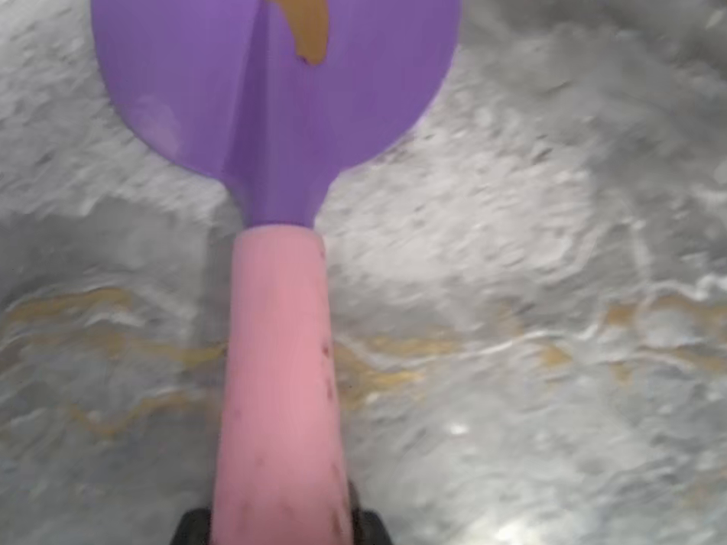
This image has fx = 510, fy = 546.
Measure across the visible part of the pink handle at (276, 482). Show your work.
Physical span ≈ 2.1 cm
Edges: (216, 482), (346, 482)
Apparent span = 346 − 216 = 130 px
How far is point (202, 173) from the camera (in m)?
0.106
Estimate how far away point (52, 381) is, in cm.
10.4
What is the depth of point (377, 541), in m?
0.080
